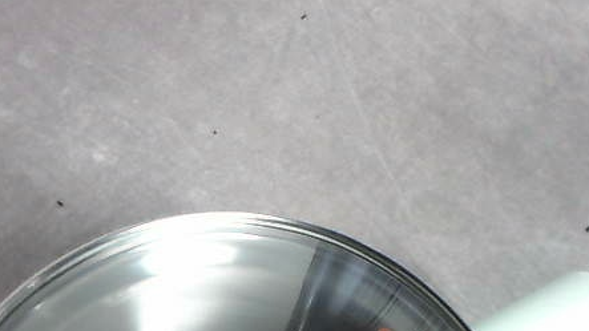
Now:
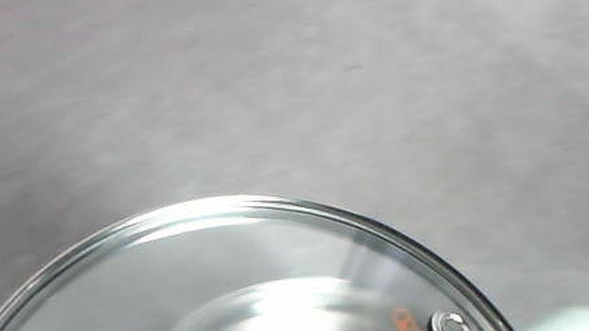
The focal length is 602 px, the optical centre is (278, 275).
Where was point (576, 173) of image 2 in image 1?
[556, 134]
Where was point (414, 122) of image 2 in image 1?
[373, 77]
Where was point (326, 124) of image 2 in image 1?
[271, 77]
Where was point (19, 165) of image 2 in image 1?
out of view
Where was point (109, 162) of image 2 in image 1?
[8, 117]
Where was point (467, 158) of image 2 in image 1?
[434, 117]
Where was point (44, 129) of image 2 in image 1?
out of view
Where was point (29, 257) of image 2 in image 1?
out of view
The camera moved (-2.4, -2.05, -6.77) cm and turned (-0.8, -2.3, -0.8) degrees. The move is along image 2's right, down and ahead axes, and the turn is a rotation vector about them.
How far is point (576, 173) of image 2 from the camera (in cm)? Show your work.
In image 1: (556, 134)
Lens distortion: small
Without the rotation = (556, 134) rotated by (0.8, 2.3, 0.8) degrees = (589, 126)
Parallax in y = 126 - 173 = -47 px
Pixels from centre = 126 - 275 = -149 px
Depth = (focal length * move down - pixels from centre * move ahead) / parallax = (602 * (-2.05) - (-149) * (-6.77)) / (-47) = (-1234.1 - 1008.73) / (-47) = -2242.83 / (-47) = 47.7 cm
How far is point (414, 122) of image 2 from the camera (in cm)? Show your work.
In image 1: (373, 77)
Lens distortion: small
Without the rotation = (373, 77) rotated by (0.8, 2.3, 0.8) degrees = (401, 68)
Parallax in y = 68 - 122 = -54 px
Pixels from centre = 68 - 275 = -207 px
Depth = (focal length * move down - pixels from centre * move ahead) / parallax = (602 * (-2.05) - (-207) * (-6.77)) / (-54) = (-1234.1 - 1401.39) / (-54) = -2635.49 / (-54) = 48.8 cm
